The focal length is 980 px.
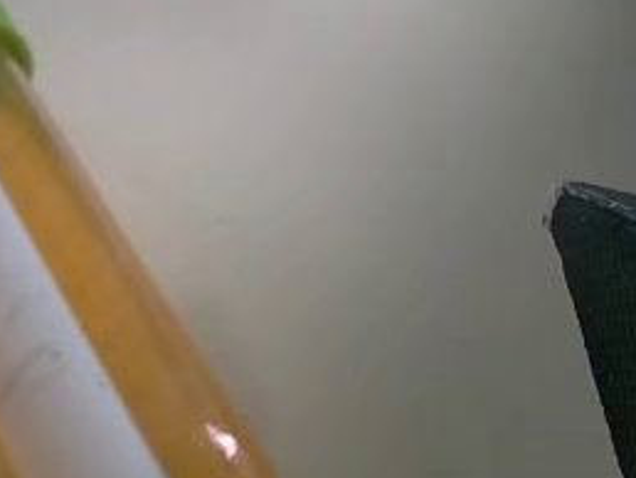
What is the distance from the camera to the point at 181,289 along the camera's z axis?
0.146 meters

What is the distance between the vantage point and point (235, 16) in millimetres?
183

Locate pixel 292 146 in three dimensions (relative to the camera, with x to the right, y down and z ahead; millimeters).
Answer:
(-5, -16, 166)

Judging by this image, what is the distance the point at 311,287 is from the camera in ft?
0.496

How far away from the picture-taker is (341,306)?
0.493 ft

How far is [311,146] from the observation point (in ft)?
0.548

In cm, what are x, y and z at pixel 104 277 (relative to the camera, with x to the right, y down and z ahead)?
(-2.6, 0.5, 12.0)

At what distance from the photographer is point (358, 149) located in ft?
0.555

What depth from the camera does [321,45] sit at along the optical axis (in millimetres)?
184

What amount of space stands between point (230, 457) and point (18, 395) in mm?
25

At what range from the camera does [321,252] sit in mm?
155

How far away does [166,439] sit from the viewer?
11.0 centimetres

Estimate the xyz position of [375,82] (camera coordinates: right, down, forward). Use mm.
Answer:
(10, -29, 180)
